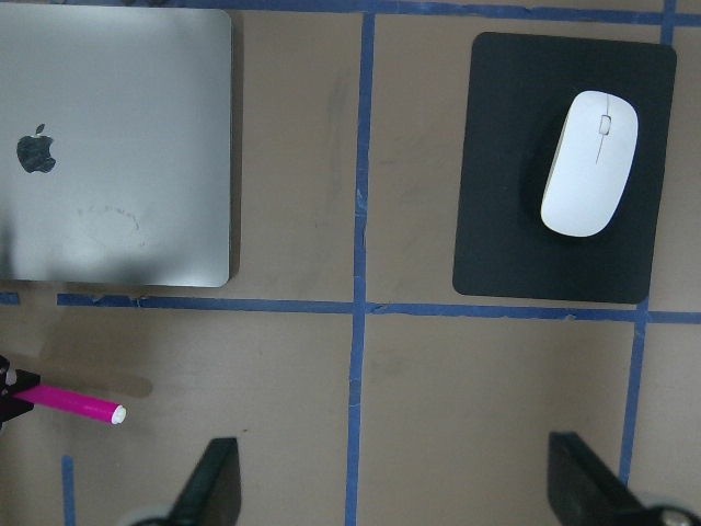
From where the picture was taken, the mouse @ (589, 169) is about 39.2 centimeters away.
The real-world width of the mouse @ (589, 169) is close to 6.0 centimeters.
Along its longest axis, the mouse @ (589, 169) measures 11.3 centimeters.
